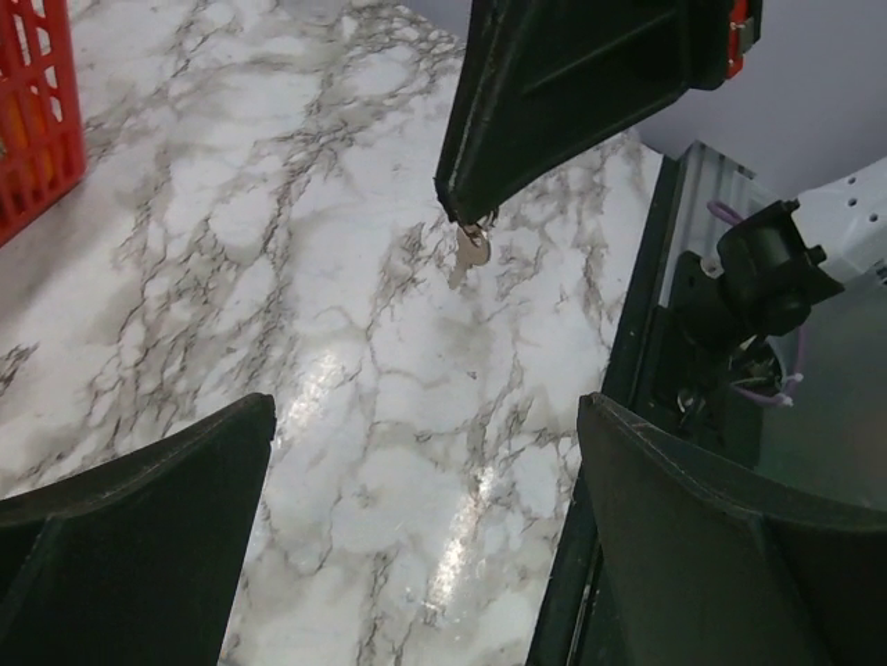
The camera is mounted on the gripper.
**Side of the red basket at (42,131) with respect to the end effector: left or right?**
left

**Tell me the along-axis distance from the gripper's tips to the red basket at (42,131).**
23.9 cm

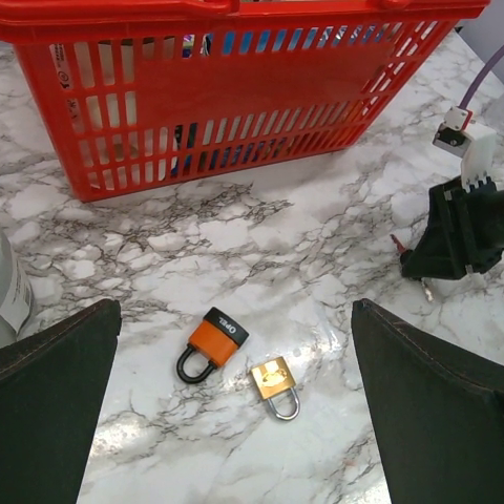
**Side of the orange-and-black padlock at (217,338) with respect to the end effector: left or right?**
left

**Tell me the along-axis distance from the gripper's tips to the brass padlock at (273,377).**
8.3 cm

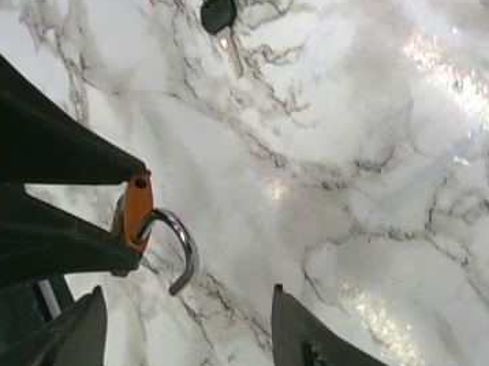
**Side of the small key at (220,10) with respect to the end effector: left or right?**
right

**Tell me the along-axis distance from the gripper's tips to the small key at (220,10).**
21.1 cm

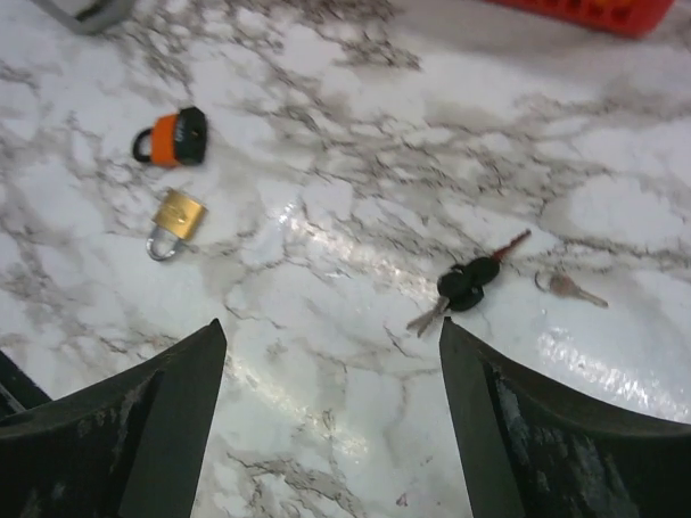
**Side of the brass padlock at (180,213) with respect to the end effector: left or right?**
left

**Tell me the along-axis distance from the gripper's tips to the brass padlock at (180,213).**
18.8 cm

